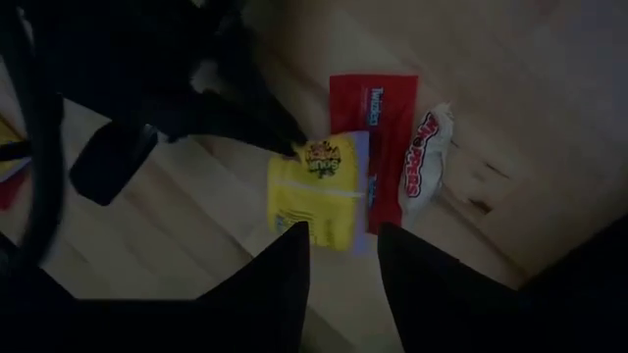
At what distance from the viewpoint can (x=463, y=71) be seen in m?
0.189

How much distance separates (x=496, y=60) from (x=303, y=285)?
17.4 cm

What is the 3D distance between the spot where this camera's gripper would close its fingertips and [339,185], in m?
0.111

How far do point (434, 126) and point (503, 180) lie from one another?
0.057 metres

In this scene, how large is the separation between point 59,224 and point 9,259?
0.311 ft

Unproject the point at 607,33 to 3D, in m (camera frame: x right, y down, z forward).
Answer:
(0.154, -0.077, 0.168)

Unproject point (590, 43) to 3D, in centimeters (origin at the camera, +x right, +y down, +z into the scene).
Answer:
(14.7, -7.3, 17.1)

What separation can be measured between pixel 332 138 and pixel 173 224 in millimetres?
161

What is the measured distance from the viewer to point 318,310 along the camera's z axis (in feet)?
0.855

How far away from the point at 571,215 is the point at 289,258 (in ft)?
0.663

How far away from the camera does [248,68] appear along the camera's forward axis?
0.195m

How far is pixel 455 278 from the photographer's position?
0.066 m

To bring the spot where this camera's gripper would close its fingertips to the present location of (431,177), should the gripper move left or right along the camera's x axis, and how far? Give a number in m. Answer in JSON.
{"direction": "right", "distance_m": 0.059}

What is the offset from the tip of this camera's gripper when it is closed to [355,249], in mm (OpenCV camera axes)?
(19, 34, 129)

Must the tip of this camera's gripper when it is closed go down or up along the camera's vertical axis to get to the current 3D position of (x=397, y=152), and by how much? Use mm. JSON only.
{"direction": "up", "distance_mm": 36}

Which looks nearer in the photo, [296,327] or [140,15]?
[296,327]

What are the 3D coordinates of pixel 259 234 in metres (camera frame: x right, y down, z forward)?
(-0.045, 0.044, 0.255)

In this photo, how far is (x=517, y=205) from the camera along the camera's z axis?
201mm

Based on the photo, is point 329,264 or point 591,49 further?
point 329,264

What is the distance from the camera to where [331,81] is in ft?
0.684

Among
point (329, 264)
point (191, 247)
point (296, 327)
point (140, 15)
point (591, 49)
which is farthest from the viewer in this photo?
point (191, 247)

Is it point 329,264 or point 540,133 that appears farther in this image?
point 329,264

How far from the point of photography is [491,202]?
205 mm

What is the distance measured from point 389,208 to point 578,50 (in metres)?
0.138

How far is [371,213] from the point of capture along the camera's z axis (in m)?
0.226

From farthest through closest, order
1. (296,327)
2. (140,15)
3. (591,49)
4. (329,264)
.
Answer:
(329,264), (591,49), (140,15), (296,327)

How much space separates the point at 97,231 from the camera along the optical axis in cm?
30.0
